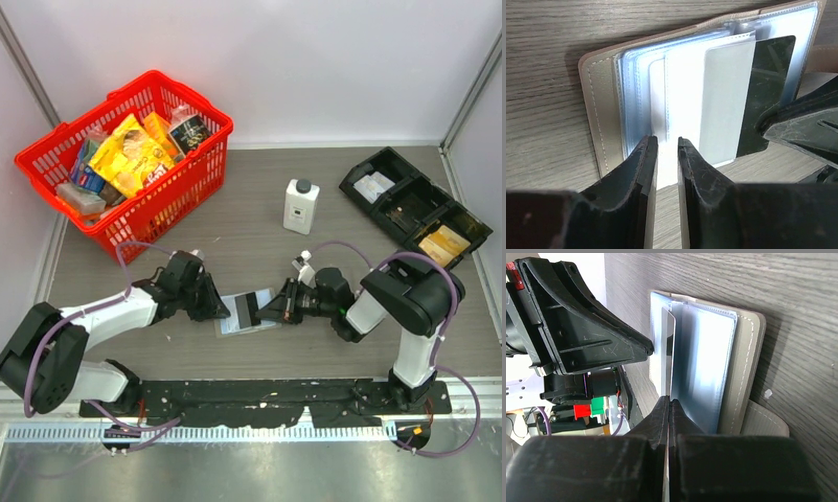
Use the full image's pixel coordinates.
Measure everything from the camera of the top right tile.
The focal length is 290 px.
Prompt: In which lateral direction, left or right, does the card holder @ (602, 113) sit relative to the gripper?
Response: left

